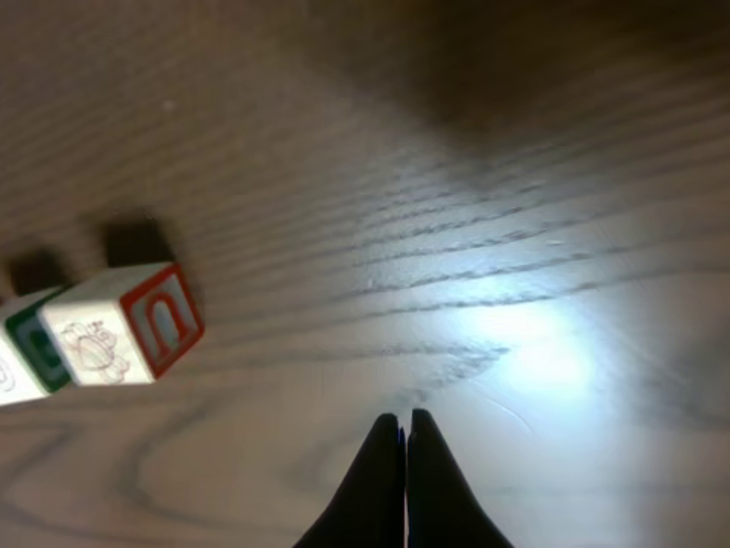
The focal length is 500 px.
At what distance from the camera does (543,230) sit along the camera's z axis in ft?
0.433

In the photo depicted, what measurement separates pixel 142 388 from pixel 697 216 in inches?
7.96

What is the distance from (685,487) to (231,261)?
16.6cm

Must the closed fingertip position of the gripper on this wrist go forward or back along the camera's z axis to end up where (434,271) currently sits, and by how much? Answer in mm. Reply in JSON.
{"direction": "forward", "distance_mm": 52}

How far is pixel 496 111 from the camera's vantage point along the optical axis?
123 mm

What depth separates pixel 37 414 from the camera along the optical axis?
23.0 centimetres

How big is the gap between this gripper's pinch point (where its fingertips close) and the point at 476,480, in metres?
0.098

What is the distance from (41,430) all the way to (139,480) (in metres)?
0.051

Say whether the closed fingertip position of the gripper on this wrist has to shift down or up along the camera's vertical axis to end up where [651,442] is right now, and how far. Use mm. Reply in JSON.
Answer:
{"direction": "down", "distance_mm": 19}

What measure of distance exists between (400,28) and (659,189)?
0.076 meters

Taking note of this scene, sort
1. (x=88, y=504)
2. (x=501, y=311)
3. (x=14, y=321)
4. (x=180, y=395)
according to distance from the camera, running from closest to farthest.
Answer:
(x=501, y=311)
(x=14, y=321)
(x=180, y=395)
(x=88, y=504)

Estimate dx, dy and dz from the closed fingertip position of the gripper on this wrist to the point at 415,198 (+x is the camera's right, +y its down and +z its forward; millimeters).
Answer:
(9, -56, 43)

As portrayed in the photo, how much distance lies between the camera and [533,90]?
118mm

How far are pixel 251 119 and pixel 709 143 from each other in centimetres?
11.9

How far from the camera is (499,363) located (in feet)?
0.504

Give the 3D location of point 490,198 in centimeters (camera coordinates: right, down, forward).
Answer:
(3.4, -2.1, 13.2)

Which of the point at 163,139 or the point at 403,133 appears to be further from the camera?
the point at 163,139

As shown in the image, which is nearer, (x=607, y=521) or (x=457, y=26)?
(x=457, y=26)

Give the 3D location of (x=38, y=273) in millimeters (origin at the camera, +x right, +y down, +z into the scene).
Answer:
(-121, 0, 191)

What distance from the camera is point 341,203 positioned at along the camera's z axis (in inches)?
5.72

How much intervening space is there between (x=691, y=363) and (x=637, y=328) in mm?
19

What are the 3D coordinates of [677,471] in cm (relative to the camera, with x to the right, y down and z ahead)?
(10.1, 6.4, 15.3)

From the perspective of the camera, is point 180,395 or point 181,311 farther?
point 180,395

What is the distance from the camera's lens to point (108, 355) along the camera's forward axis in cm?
15.5

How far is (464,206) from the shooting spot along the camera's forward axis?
13.5cm

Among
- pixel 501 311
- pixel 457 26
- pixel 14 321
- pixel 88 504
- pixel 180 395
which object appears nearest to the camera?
pixel 457 26

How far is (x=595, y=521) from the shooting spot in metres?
0.171
